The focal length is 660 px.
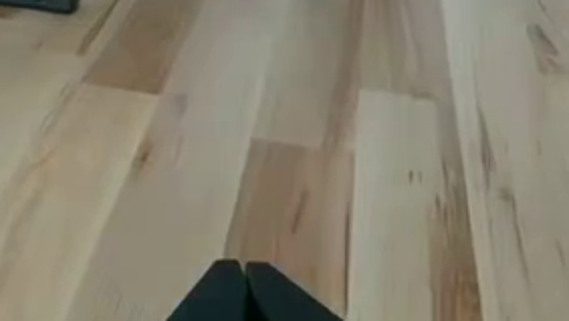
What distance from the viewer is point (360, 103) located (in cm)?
30.8

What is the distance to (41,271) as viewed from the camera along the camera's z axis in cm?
21.0

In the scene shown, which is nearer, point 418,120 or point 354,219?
point 354,219

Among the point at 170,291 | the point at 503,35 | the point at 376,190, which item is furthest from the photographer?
the point at 503,35

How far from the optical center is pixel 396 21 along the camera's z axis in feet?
1.219

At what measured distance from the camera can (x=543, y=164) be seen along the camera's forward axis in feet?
0.956

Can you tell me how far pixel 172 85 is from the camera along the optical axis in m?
0.300

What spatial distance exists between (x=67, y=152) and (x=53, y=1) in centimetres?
12.4

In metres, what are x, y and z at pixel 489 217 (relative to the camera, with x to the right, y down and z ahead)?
(0.077, 0.022, 0.262)

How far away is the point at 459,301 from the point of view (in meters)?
0.228

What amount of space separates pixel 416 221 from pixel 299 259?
51 millimetres

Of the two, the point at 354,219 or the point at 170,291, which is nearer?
the point at 170,291

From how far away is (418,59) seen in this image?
1.130 ft

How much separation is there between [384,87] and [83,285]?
17.6cm

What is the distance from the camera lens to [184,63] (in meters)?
0.316

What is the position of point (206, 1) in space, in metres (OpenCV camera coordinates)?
(-0.044, -0.088, 0.364)

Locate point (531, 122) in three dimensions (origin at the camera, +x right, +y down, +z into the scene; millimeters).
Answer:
(110, -17, 314)

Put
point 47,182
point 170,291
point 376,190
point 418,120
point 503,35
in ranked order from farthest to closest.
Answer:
point 503,35, point 418,120, point 376,190, point 47,182, point 170,291

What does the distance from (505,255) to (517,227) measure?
0.056 feet

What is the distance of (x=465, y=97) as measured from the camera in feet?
1.056

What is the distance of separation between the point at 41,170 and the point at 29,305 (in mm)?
65

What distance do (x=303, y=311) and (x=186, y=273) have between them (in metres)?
0.140
